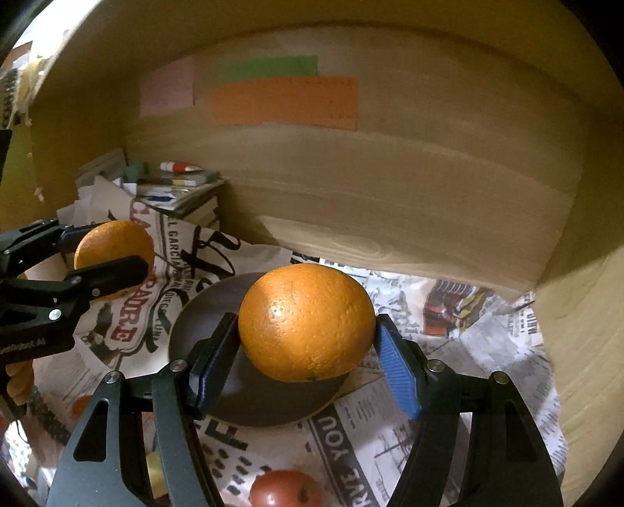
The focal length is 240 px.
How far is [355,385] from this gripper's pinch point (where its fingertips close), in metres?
0.126

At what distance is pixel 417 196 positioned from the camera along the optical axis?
0.838 feet

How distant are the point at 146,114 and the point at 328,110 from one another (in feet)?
1.098

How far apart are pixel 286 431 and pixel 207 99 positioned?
1.334ft

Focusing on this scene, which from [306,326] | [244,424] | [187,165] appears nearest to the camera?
[306,326]

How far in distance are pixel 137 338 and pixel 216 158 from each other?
272mm

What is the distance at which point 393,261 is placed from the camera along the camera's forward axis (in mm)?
314

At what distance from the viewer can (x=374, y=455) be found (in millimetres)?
149

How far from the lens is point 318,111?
0.239 m

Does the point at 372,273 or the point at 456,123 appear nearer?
the point at 456,123

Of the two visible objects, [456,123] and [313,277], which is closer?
[313,277]

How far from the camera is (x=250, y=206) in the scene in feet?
1.137

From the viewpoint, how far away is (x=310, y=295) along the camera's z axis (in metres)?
0.092

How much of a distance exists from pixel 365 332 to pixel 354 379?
15.0cm

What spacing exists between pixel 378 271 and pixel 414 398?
0.912 ft

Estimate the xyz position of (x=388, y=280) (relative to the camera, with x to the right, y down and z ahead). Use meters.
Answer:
(0.115, 0.030, 0.320)

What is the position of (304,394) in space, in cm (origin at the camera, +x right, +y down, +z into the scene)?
(-0.1, 12.0, 18.8)

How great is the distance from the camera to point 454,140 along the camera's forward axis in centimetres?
20.1

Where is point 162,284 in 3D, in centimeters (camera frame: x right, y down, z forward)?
(-20.8, 3.8, 30.5)

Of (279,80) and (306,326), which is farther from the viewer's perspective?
(279,80)

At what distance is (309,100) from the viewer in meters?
0.235

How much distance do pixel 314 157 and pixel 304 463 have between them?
318mm

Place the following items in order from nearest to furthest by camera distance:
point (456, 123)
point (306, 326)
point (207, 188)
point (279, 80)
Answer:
point (306, 326) < point (456, 123) < point (279, 80) < point (207, 188)

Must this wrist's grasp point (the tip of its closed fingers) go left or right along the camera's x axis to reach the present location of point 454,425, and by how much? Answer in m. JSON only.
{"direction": "right", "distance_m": 0.038}

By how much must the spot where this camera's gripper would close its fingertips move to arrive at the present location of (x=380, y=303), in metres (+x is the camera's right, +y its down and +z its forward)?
(0.100, 0.024, 0.182)

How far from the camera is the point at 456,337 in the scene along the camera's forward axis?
0.255 meters

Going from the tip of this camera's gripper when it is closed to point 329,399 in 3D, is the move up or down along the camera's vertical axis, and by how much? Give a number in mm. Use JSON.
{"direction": "down", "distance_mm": 82}
